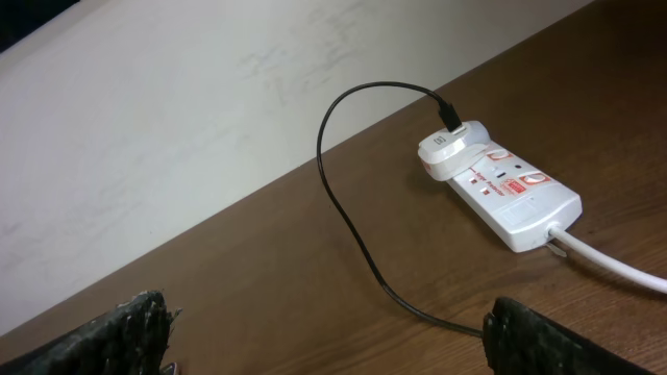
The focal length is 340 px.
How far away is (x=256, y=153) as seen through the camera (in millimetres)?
619

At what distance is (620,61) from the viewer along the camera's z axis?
0.417m

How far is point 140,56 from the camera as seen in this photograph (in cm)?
51.9

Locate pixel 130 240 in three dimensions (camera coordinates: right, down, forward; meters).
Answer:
(-0.387, 0.104, 0.651)

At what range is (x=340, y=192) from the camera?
497 mm

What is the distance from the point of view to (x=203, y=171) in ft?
2.021

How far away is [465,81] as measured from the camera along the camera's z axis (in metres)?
0.586

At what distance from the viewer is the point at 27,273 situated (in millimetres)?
645

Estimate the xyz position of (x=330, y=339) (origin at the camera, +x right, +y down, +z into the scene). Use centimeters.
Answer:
(0.0, 13.7, 30.1)

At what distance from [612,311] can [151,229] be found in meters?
0.683

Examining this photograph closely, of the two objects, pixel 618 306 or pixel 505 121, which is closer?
pixel 618 306

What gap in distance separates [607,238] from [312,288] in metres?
0.264

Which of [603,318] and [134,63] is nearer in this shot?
[603,318]

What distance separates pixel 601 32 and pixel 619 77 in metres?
0.155

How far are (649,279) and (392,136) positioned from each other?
38.7 cm

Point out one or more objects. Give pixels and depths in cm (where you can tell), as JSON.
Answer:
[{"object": "socket", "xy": [513, 192], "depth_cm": 30.1}, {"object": "cable", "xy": [346, 221]}, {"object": "plug", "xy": [448, 109], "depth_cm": 35.0}]

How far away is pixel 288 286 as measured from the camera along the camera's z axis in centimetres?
38.6

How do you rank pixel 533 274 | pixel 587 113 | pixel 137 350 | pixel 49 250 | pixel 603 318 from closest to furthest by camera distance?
pixel 137 350 → pixel 603 318 → pixel 533 274 → pixel 587 113 → pixel 49 250
